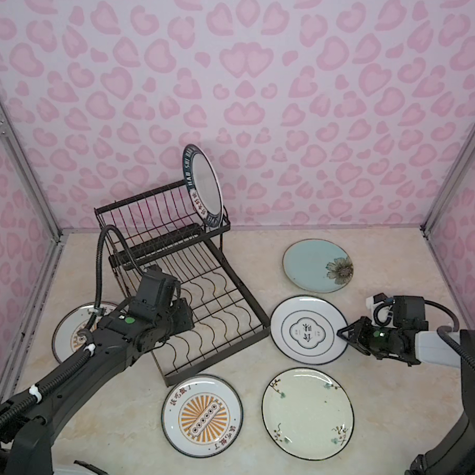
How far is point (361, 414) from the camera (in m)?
0.871
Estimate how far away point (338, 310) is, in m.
1.015
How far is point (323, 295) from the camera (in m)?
1.069
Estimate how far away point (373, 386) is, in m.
0.907
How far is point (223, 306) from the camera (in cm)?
102.2
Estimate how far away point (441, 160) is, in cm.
108.1
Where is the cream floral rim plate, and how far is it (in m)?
(307, 414), 0.862 m
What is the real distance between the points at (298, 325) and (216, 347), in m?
0.224
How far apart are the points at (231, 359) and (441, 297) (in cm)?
60.0
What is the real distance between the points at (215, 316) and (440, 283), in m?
0.654
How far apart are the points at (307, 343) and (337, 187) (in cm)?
48.2
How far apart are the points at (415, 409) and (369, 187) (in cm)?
61.7
